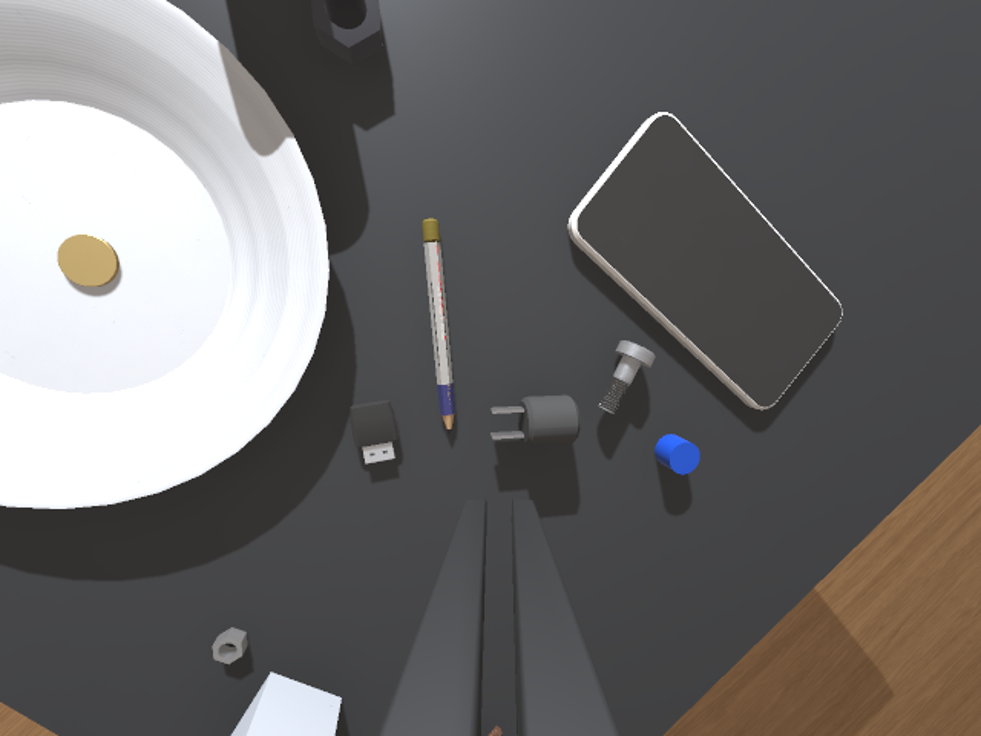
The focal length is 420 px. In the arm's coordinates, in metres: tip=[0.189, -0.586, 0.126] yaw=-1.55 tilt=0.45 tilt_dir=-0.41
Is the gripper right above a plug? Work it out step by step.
Plug: at (543, 420)
Spot straight below the gripper: (461, 418)
Error right in the picture ≈ 0.036 m
Error up in the picture ≈ 0.004 m
Picture right, in the arm's axes = (cos(yaw), sin(yaw)) = (cos(-1.55), sin(-1.55)) = (0.021, -1.000)
Picture up, in the arm's axes = (-sin(yaw), cos(yaw)) = (1.000, 0.021)
Move = error right · picture right + error up · picture up = 0.036 · (0.021, -1.000) + 0.004 · (1.000, 0.021) = (0.005, -0.036) m
New position = tip + move = (0.189, -0.586) + (0.005, -0.036) = (0.194, -0.622) m
Length of the move = √(0.005² + (-0.036)²) = 0.036 m
Lined up (within 0.02 m)? 0.036 ≥ 0.02, so no
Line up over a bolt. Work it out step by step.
Bolt: at (626, 371)
Spot straight below the gripper: (461, 418)
Error right in the picture ≈ 0.083 m
Error up in the picture ≈ 0.023 m
Picture right, in the arm's axes = (cos(yaw), sin(yaw)) = (cos(-1.55), sin(-1.55)) = (0.021, -1.000)
Picture up, in the arm's axes = (-sin(yaw), cos(yaw)) = (1.000, 0.021)
Move = error right · picture right + error up · picture up = 0.083 · (0.021, -1.000) + 0.023 · (1.000, 0.021) = (0.025, -0.083) m
New position = tip + move = (0.189, -0.586) + (0.025, -0.083) = (0.214, -0.669) m
Length of the move = √(0.025² + (-0.083)²) = 0.087 m
Lined up before moving (within 0.02 m)? 0.087 ≥ 0.02, so no
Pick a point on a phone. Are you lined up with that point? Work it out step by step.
Phone: at (705, 262)
Spot straight below the gripper: (461, 418)
Error right in the picture ≈ 0.128 m
Error up in the picture ≈ 0.078 m
Picture right, in the arm's axes = (cos(yaw), sin(yaw)) = (cos(-1.55), sin(-1.55)) = (0.021, -1.000)
Picture up, in the arm's axes = (-sin(yaw), cos(yaw)) = (1.000, 0.021)
Move = error right · picture right + error up · picture up = 0.128 · (0.021, -1.000) + 0.078 · (1.000, 0.021) = (0.081, -0.126) m
New position = tip + move = (0.189, -0.586) + (0.081, -0.126) = (0.270, -0.712) m
Length of the move = √(0.081² + (-0.126)²) = 0.150 m
Lined up (within 0.02 m)? 0.150 ≥ 0.02, so no
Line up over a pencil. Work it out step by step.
Pencil: at (439, 321)
Spot straight below the gripper: (461, 418)
Error right in the picture ≈ -0.010 m
Error up in the picture ≈ 0.050 m
Picture right, in the arm's axes = (cos(yaw), sin(yaw)) = (cos(-1.55), sin(-1.55)) = (0.021, -1.000)
Picture up, in the arm's axes = (-sin(yaw), cos(yaw)) = (1.000, 0.021)
Move = error right · picture right + error up · picture up = -0.010 · (0.021, -1.000) + 0.050 · (1.000, 0.021) = (0.050, 0.011) m
New position = tip + move = (0.189, -0.586) + (0.050, 0.011) = (0.239, -0.575) m
Length of the move = √(0.050² + 0.011²) = 0.051 m
Lined up before moving (within 0.02 m)? 0.051 ≥ 0.02, so no
